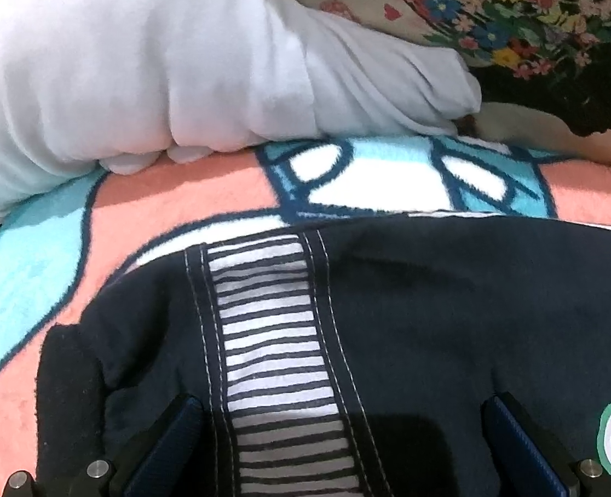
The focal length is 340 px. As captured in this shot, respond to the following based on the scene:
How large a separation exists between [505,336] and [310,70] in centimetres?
15.1

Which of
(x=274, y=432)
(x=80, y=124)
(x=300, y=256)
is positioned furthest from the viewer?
(x=80, y=124)

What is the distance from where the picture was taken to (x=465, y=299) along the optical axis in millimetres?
110

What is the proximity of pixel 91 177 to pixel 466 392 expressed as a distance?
28.6 centimetres

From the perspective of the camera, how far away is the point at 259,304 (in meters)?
0.12

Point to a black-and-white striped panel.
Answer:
(272, 359)

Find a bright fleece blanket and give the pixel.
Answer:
[21, 281]

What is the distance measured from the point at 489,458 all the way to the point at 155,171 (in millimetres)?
244

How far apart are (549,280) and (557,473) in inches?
3.18

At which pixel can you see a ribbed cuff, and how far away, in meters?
(67, 403), 0.092 meters

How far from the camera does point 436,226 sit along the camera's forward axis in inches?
4.70

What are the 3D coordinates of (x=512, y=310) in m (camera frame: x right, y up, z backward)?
(0.075, -0.021, -0.104)

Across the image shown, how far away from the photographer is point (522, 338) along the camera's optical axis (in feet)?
0.33

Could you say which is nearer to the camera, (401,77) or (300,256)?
(300,256)

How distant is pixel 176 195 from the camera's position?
19.2 centimetres

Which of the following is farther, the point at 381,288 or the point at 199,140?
the point at 199,140

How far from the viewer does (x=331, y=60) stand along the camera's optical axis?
0.16 m

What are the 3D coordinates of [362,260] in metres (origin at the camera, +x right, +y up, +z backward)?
(0.020, -0.004, -0.118)

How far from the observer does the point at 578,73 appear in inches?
4.39

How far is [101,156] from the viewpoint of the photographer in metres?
0.18

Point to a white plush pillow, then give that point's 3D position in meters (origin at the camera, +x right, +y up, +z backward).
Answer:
(130, 63), at (-0.085, 0.091, -0.128)
